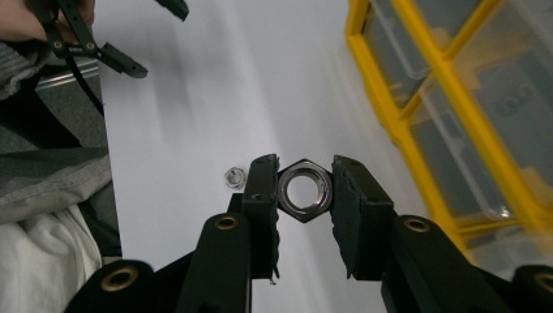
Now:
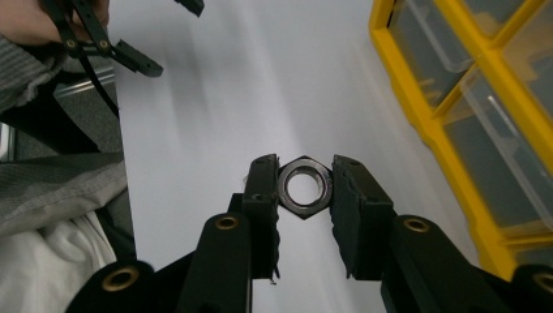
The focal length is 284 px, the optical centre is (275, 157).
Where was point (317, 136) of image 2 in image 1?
[295, 134]
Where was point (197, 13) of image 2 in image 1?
[182, 18]
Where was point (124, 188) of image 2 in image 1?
[108, 182]
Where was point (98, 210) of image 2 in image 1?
[81, 204]
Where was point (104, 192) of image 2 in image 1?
[88, 186]
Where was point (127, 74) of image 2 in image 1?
[112, 74]
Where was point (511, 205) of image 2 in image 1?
[462, 198]
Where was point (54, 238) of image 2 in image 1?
[36, 231]
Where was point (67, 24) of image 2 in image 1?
[54, 25]
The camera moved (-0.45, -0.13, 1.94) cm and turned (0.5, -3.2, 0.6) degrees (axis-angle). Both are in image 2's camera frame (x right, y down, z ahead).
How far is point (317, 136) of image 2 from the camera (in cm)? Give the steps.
In image 1: (295, 134)
Lens distortion: small
With the camera's turn undone = (295, 134) rotated by (-0.5, 3.2, -0.6) degrees = (311, 136)
Shift in x = 311 - 317 = -6 px, too small to triangulate
Depth ≈ 30.8 cm
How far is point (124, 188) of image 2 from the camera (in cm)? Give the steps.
In image 1: (108, 182)
Lens distortion: small
With the camera's turn undone = (108, 182) rotated by (-0.5, 3.2, -0.6) degrees = (129, 185)
Shift in x = 129 - 124 = 5 px, too small to triangulate
Depth ≈ 39.4 cm
